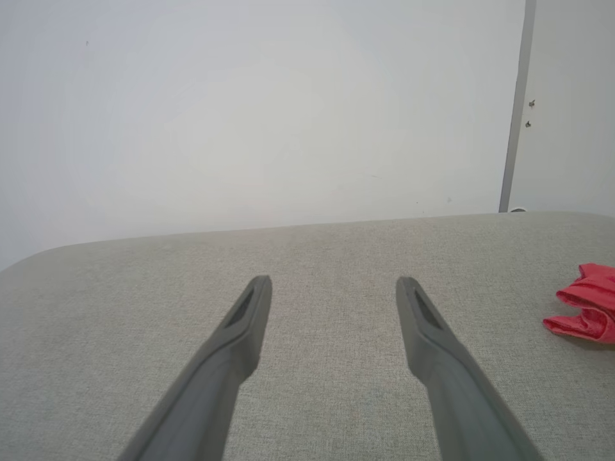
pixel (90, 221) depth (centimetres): 77
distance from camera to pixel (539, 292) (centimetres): 28
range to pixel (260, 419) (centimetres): 23
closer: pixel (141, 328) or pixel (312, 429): pixel (312, 429)
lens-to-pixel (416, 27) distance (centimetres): 52
